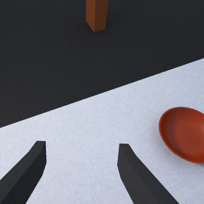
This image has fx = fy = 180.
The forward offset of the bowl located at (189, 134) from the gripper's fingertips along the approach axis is 17.8 cm.
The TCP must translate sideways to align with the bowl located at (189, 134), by 20.4 cm to the right.
